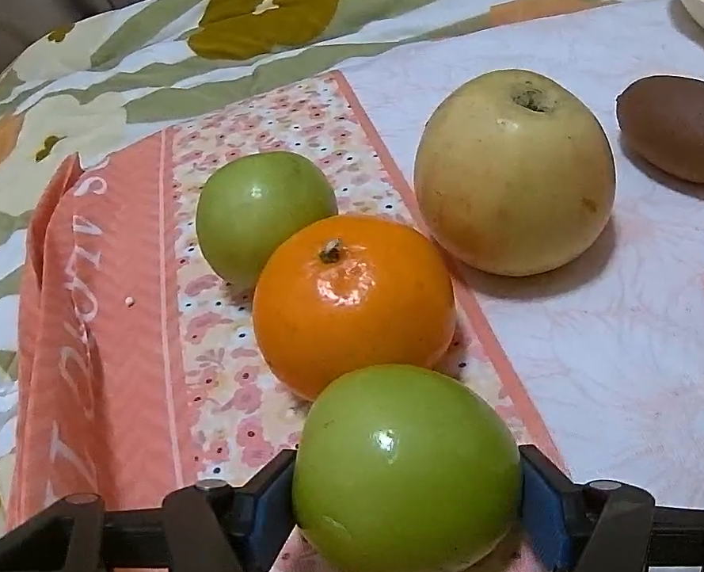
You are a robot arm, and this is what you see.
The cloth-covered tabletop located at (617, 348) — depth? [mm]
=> roughly 177 millimeters
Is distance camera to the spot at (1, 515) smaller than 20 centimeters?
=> nope
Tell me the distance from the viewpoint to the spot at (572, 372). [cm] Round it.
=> roughly 18 centimeters
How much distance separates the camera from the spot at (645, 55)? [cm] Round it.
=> roughly 29 centimeters
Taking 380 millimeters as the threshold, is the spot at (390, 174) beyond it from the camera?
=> nope
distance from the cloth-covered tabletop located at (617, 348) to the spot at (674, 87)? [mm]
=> roughly 121 millimeters
